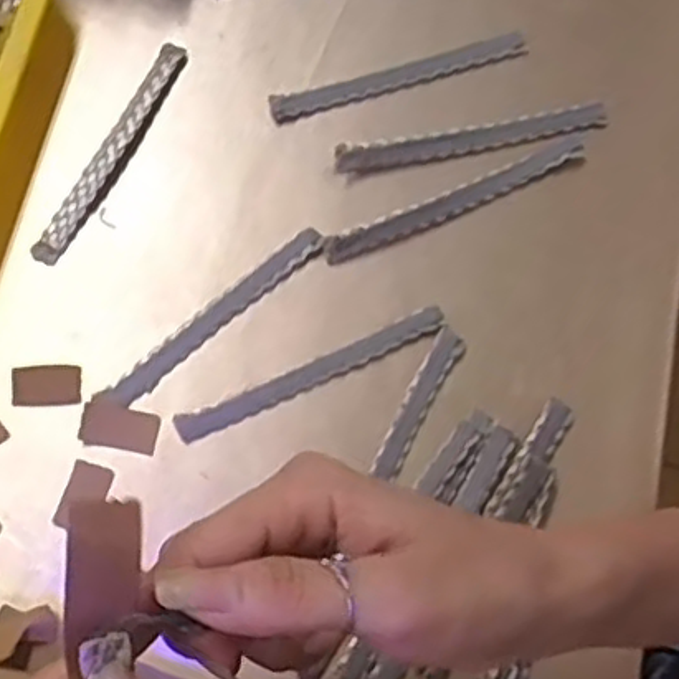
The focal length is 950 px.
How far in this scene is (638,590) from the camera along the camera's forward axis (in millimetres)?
303

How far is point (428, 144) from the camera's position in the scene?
0.51 meters

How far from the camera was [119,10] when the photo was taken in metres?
0.53

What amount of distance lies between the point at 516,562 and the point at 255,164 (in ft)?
0.96

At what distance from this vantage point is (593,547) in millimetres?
301

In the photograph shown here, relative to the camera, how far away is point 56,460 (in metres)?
0.43

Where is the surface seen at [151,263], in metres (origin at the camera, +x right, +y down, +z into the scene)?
(-0.097, -0.038, 0.476)

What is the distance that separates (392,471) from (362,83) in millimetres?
207

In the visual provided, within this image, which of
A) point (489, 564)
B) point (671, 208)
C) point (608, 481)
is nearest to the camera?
point (489, 564)

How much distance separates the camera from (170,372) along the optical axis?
0.46 meters

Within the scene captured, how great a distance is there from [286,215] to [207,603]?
28.9 centimetres

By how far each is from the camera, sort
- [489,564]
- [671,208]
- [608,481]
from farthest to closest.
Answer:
[671,208], [608,481], [489,564]

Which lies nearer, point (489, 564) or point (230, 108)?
point (489, 564)

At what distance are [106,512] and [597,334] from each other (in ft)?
1.05

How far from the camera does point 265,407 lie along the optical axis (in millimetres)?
456

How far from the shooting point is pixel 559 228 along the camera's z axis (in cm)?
50.7

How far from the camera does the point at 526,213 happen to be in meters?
0.51

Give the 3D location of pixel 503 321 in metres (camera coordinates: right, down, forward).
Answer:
(0.078, -0.007, 0.487)

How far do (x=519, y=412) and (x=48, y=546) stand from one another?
232mm

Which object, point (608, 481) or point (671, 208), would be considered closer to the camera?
point (608, 481)

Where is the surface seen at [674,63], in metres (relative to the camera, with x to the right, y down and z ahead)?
(0.173, -0.144, 0.550)
